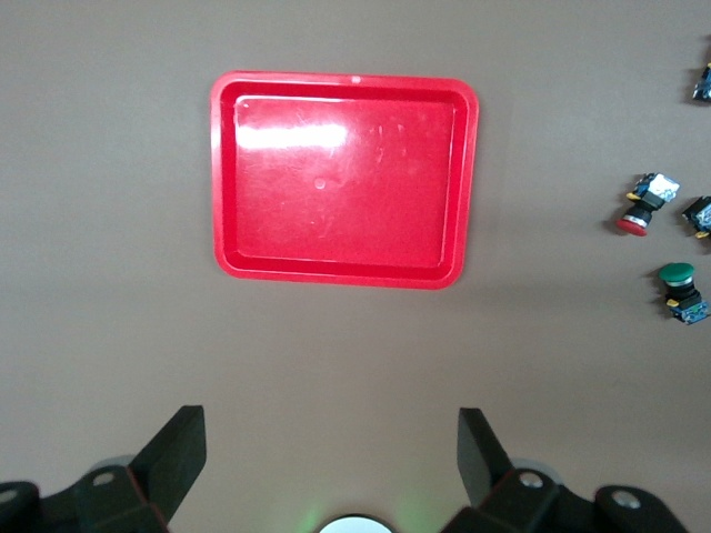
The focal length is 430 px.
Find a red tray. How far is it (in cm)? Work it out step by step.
Location: (341, 172)
Opposite edges: (213, 172), (470, 185)
Size in the image = sqrt((470 - 213)**2 + (185 - 172)**2) = 257 px
Physical size ~ 33.2 cm
Depth = focal length * physical size / size in the image = 430 * 33.2 / 257 = 55.5 cm
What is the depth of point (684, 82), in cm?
53.3
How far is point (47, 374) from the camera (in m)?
0.667
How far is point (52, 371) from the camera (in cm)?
66.6
